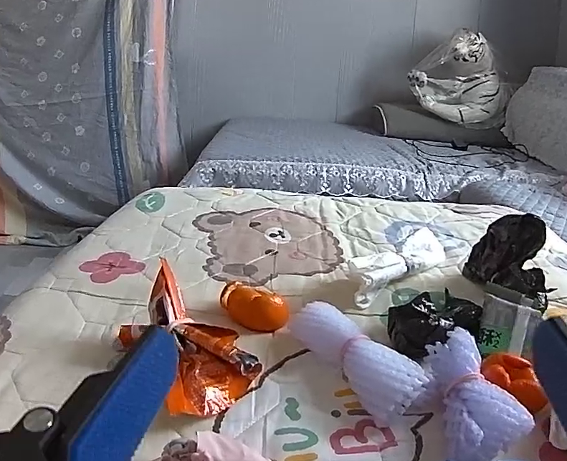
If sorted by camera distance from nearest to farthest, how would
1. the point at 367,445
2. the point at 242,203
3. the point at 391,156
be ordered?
1. the point at 367,445
2. the point at 242,203
3. the point at 391,156

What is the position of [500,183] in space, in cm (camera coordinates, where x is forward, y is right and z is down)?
(136.5, 73.5, -15.7)

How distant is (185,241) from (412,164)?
3.802ft

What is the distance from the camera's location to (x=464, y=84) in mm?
2042

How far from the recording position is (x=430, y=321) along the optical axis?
13.90 inches

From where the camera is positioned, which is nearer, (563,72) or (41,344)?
(41,344)

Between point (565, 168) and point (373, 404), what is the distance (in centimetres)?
178.5

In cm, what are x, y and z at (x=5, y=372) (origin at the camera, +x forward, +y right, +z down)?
(32.4, -25.4, 12.8)

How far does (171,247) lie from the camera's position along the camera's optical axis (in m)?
0.574

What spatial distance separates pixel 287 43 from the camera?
2195 millimetres

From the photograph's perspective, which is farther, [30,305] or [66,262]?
[66,262]

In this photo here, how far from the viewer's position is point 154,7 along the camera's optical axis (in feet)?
5.412

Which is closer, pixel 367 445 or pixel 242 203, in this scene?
pixel 367 445

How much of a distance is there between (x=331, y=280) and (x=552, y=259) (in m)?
0.308

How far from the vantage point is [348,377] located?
1.090 feet

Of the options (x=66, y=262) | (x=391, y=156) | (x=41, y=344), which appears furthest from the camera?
(x=391, y=156)

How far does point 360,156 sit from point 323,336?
4.402ft

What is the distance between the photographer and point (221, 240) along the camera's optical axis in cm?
59.9

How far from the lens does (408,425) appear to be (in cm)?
29.5

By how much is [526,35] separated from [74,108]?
249.4 centimetres

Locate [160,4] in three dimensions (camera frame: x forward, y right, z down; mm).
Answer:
(1678, -563, -952)

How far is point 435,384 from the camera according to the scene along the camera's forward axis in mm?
303

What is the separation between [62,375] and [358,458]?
0.251 m
